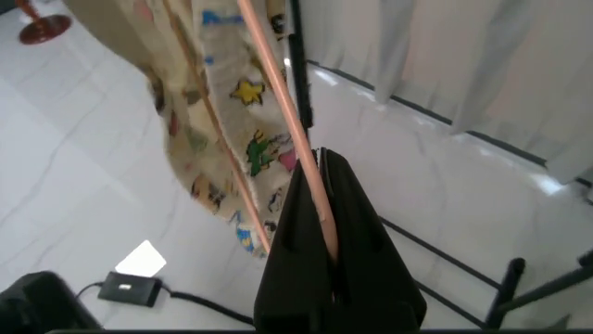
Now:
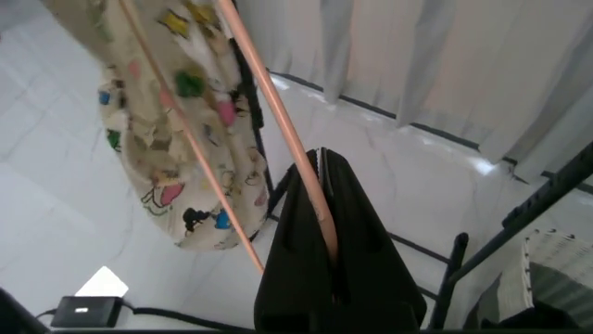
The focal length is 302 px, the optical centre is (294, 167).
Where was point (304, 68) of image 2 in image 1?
[356, 64]
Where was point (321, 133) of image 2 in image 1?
[367, 134]
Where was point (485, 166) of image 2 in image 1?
[552, 185]
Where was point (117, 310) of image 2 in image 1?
[156, 291]
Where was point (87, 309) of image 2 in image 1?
[130, 286]
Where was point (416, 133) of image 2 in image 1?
[473, 142]
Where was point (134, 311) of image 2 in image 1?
[171, 294]
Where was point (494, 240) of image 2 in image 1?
[565, 277]
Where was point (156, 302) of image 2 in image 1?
[192, 289]
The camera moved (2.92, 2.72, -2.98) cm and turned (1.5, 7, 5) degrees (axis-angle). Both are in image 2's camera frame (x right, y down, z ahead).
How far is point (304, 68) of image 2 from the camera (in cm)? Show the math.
Same point in image 1: (356, 64)
Lens distortion: small
Corrected for the turn = (356, 64) rotated by (-1.5, -7, -5) degrees = (309, 71)
Shift in x = 309 - 304 = 5 px, too small to triangulate
Depth by eye ≈ 161.4 cm
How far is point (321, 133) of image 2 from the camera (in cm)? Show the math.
Same point in image 1: (367, 134)
Lens distortion: small
Corrected for the turn = (367, 134) rotated by (-1.5, -7, -5) degrees = (326, 138)
Shift in x = 326 - 321 = 5 px, too small to triangulate
Depth by eye ≈ 148.9 cm
